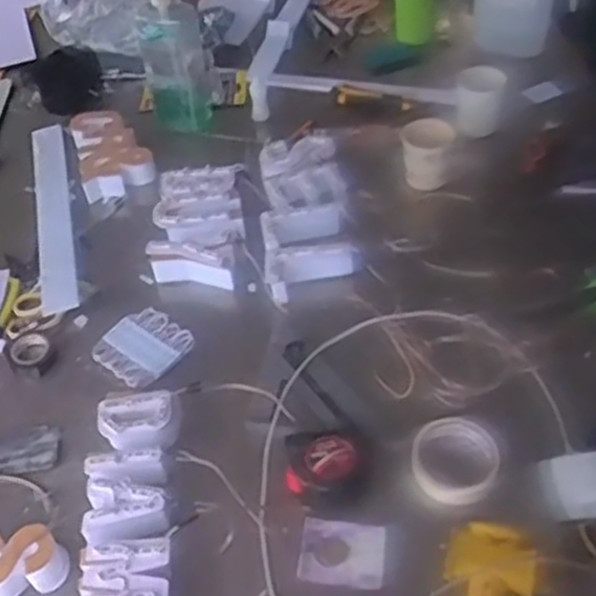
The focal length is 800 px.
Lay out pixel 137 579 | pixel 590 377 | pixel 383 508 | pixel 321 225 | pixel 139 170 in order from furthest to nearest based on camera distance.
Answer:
1. pixel 139 170
2. pixel 321 225
3. pixel 590 377
4. pixel 383 508
5. pixel 137 579

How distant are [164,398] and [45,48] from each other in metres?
0.95

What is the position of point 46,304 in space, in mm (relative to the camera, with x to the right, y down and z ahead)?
(-340, 7, 1070)

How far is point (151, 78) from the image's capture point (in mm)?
1284

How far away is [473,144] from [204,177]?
42.3cm

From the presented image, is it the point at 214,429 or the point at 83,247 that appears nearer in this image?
the point at 214,429

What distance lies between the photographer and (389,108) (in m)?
1.31

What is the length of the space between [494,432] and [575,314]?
0.695 ft

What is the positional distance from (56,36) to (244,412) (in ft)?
3.11

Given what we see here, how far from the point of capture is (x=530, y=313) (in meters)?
1.00

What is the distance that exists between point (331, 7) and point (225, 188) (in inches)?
24.58

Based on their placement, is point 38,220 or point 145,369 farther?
point 38,220

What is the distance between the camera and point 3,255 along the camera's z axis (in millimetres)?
1162

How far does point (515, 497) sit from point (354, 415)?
0.19 metres

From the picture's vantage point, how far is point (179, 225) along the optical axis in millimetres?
1118

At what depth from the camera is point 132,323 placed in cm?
103.8

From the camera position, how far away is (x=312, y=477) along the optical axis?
83.9 cm

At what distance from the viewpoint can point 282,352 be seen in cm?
98.9

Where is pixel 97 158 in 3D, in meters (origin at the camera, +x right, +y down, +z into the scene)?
(-0.320, -0.224, 1.251)

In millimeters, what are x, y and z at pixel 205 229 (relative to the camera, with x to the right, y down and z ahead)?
(-130, -97, 1107)

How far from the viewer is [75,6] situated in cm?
147.2

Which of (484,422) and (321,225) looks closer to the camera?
(484,422)

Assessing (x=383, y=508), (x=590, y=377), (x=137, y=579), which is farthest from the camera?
(x=590, y=377)
